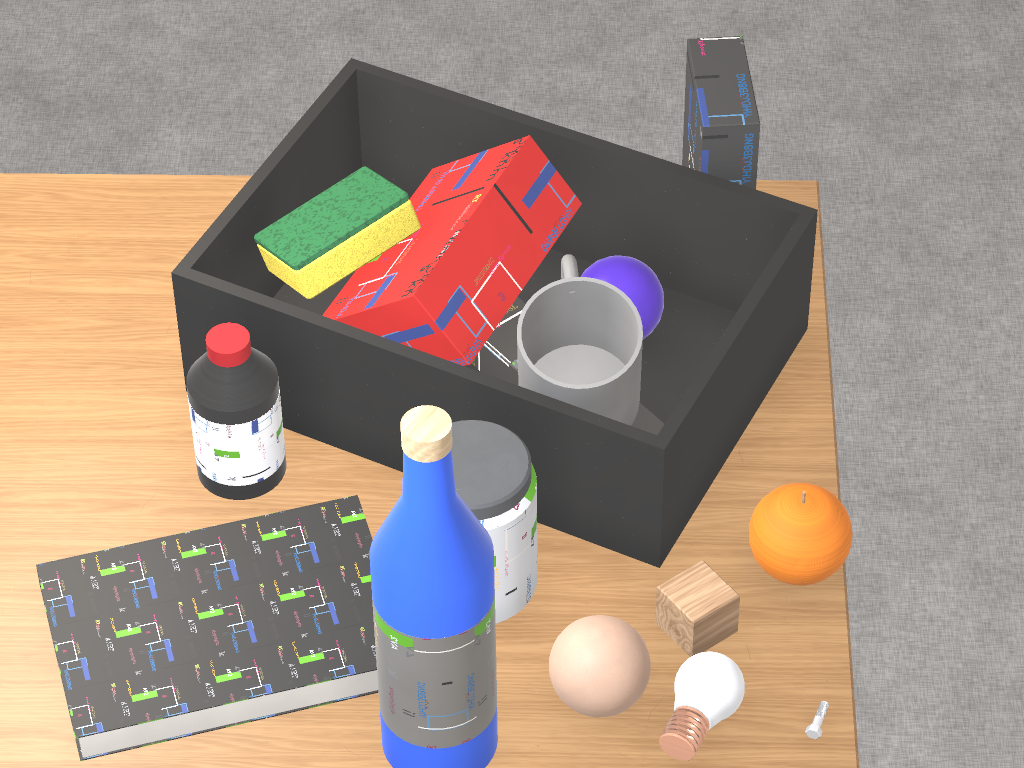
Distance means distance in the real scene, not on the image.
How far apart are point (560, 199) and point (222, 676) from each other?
444 millimetres

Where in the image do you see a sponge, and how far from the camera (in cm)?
(337, 232), 212.3 cm

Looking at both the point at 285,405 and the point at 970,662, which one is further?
the point at 970,662

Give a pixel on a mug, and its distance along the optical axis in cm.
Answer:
(582,345), 212.4 cm

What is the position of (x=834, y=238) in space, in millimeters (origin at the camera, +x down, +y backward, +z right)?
(-159, -3282, 352)

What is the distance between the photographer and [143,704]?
1.96m

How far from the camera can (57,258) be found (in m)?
2.29

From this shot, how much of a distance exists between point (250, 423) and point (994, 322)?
52.22 inches

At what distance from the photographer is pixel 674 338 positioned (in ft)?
7.27

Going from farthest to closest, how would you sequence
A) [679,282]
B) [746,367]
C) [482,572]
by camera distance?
1. [679,282]
2. [746,367]
3. [482,572]

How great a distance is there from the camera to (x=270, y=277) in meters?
2.23

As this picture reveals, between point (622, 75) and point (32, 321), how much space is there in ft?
4.47

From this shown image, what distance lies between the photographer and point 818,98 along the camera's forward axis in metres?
3.44

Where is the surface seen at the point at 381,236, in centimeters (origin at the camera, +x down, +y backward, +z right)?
(-10.5, -213.6, -9.3)

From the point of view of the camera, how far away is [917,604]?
2921 millimetres

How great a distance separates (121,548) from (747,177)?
525 millimetres

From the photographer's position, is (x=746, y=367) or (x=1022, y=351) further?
(x=1022, y=351)

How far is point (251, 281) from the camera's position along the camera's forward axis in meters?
2.21

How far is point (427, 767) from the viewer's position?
192.7cm
